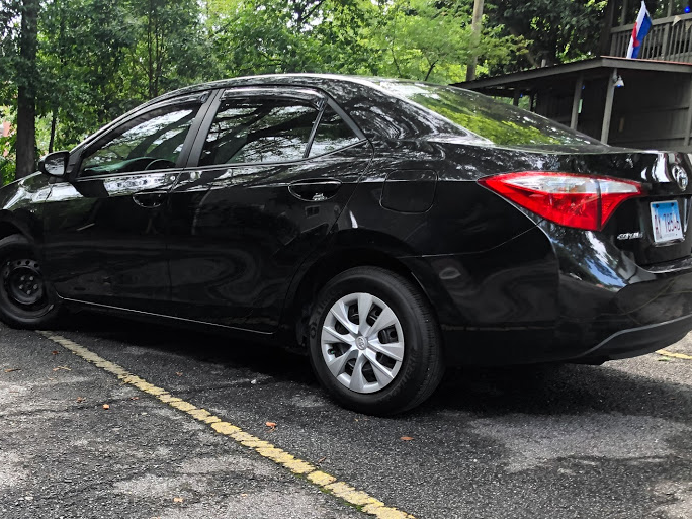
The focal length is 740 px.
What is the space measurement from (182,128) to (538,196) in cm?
222

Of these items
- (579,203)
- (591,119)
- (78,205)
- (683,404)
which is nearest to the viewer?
(579,203)

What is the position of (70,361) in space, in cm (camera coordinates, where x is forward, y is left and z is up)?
(435, 162, -60)

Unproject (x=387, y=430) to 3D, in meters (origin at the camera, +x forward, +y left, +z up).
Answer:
(3.28, -0.19, -0.75)

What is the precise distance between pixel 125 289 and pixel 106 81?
51.4 feet

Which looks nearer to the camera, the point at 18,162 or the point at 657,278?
the point at 657,278

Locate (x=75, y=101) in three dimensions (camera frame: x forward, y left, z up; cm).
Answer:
(1758, 641, 374)

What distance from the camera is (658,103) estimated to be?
2030cm

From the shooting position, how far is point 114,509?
2.45m

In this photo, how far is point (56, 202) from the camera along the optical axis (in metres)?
4.80

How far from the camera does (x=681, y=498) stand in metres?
2.58

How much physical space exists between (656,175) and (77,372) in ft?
10.3

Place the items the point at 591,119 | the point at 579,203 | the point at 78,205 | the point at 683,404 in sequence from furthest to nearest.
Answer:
the point at 591,119 → the point at 78,205 → the point at 683,404 → the point at 579,203

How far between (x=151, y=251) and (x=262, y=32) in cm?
1710

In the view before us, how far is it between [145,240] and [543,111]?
71.8ft

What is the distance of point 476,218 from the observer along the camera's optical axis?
3.12 meters

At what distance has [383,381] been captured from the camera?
336 cm

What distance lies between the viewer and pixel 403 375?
10.8 feet

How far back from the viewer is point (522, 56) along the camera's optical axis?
2470 cm

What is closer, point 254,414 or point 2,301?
point 254,414

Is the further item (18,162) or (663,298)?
(18,162)

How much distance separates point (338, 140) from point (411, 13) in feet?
76.1

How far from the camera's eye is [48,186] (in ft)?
16.2
